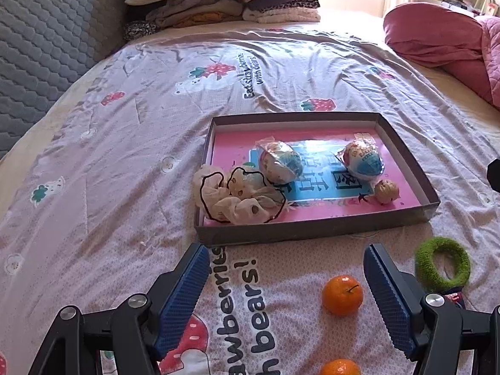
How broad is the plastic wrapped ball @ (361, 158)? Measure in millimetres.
around 48 mm
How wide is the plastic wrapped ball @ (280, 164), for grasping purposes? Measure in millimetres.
around 54 mm
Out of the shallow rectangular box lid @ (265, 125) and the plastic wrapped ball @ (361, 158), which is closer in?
the plastic wrapped ball
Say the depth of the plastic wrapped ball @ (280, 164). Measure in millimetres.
around 317 mm
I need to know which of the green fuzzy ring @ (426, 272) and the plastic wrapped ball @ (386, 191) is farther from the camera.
the plastic wrapped ball
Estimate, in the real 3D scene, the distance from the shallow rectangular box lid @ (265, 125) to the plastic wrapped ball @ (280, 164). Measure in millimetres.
around 150 mm
